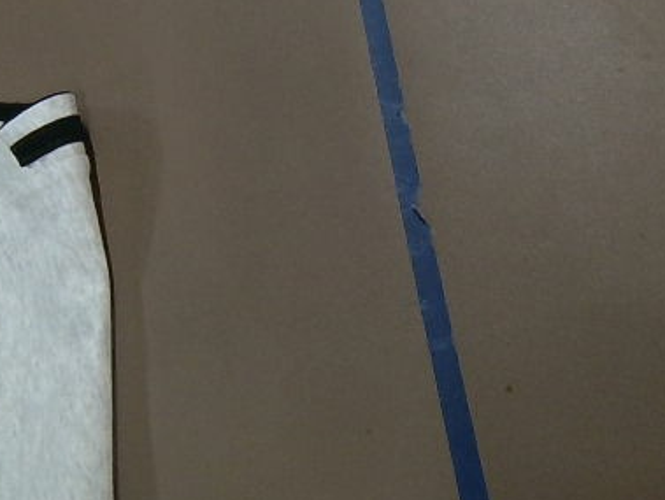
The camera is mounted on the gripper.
depth at the point at 630,444:
28 cm
the point at 399,411 z distance from camera:
31 cm
the point at 618,155 camera depth:
31 cm
direct distance the point at 630,444–the point at 409,388:
8 cm
